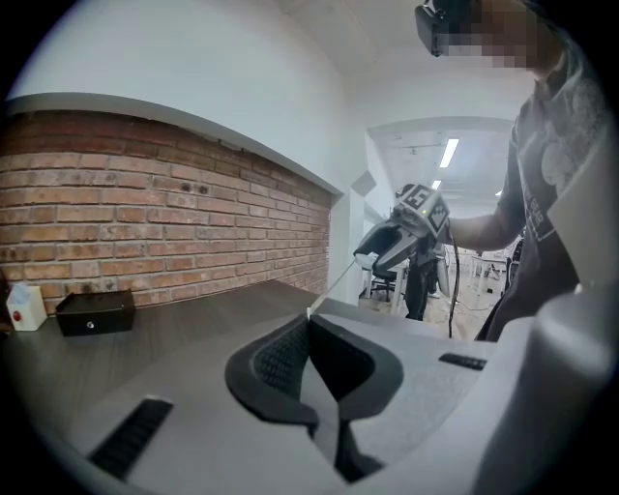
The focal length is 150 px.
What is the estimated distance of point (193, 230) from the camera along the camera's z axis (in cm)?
49.3

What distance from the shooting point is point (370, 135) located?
1272 millimetres

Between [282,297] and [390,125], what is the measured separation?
68.51 inches

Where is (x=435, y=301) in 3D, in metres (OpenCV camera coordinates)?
(2.517, 1.091, 2.245)

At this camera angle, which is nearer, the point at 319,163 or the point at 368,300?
the point at 319,163

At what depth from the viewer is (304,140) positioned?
761 mm

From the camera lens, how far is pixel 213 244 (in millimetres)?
564

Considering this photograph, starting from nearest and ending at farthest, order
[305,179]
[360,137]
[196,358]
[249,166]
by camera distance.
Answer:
[196,358] < [249,166] < [305,179] < [360,137]

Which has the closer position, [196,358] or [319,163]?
[196,358]

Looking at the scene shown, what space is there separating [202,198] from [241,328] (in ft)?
1.70

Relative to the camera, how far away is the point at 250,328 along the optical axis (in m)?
0.38

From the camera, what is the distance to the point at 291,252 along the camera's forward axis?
3.193 ft

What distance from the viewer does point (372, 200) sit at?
2.06m

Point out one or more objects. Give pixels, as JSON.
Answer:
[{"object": "small rectangular black box", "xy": [94, 312]}, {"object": "red brick wall", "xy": [145, 209]}]

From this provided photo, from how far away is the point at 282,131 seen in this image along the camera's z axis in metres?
0.63

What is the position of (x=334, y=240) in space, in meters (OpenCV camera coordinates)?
(0.243, -0.057, 1.366)

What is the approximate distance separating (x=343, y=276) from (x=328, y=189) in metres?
0.80

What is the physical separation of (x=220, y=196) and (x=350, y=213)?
104.7 centimetres
